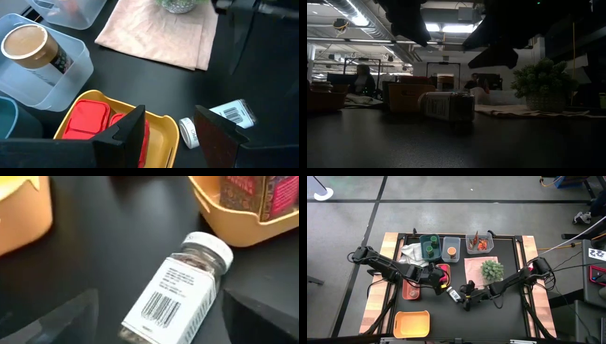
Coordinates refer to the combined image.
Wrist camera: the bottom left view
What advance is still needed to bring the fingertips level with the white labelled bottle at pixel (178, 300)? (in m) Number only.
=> 0.056
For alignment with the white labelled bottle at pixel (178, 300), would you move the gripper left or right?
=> right
